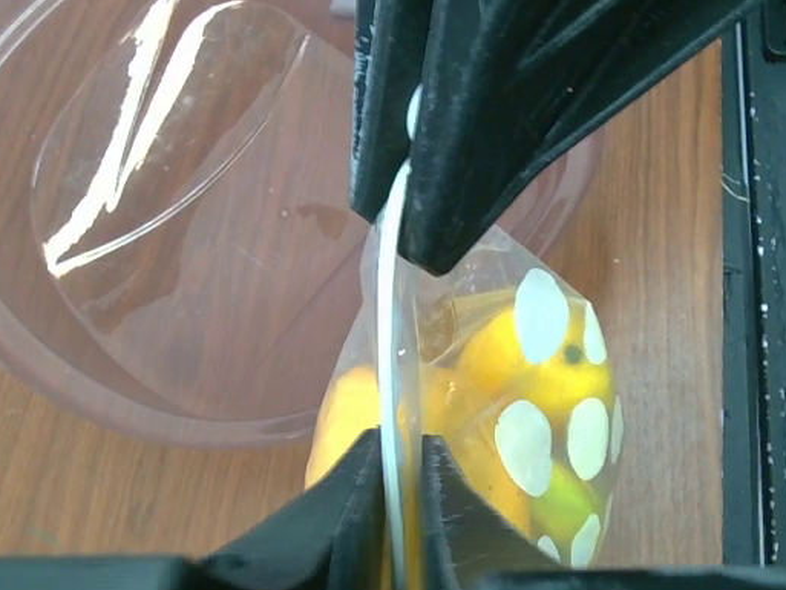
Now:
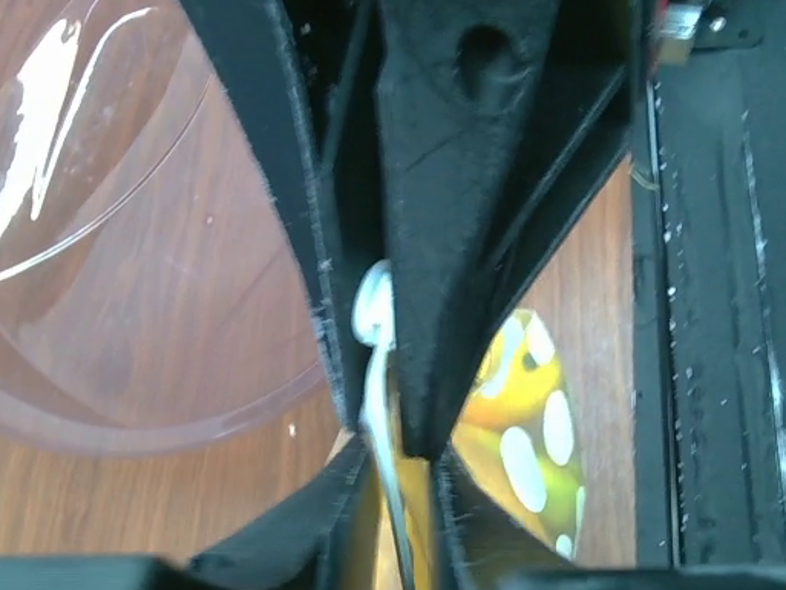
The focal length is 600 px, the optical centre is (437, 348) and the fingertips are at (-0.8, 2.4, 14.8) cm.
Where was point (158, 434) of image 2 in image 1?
[226, 427]
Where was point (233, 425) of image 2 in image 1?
[303, 426]
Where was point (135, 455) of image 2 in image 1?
[202, 446]
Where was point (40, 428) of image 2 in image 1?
[109, 410]
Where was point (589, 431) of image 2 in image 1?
[675, 447]
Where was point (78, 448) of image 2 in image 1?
[145, 433]
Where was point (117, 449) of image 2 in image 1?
[184, 438]
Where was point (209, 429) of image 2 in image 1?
[277, 428]
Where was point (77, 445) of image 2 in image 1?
[144, 430]
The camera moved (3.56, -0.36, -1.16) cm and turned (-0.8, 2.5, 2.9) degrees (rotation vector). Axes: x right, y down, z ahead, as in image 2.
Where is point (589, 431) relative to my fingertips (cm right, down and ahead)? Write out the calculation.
Match in image 1: (675, 447)
Lens distortion: small
Without the rotation = (675, 447) rotated by (0.8, -2.5, -2.9) degrees = (649, 426)
Disparity in x = 649 - 589 = 60 px
Pixels from centre = 649 - 437 = 212 px
Depth = (focal length * move right - pixels from centre * move ahead) / disparity = (600 * 3.56 - 212 * (-1.16)) / 60 = (2136 - (-245.92)) / 60 = 2381.92 / 60 = 39.7 cm
Right of the camera = (x - centre x) * depth / focal length = (589 - 437) * 39.7 / 600 = 10.1 cm
Down from the camera = (y - centre y) * depth / focal length = (431 - 348) * 39.7 / 600 = 5.5 cm
From the fingertips = (right, down, depth) - fingertips = (10.1, 5.5, 39.7) - (-0.8, 2.4, 14.8) = (10.9, 3.1, 24.9) cm
Between the fingers? no
